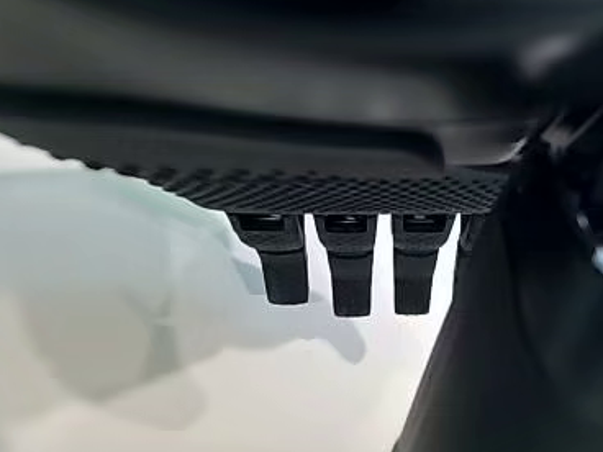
| lens-to-point (533,169) distance | 0.060 meters |
| lens-to-point (541,277) distance | 0.056 meters |
| lens-to-point (364,177) distance | 0.079 meters |
| lens-to-point (104,123) distance | 0.064 meters |
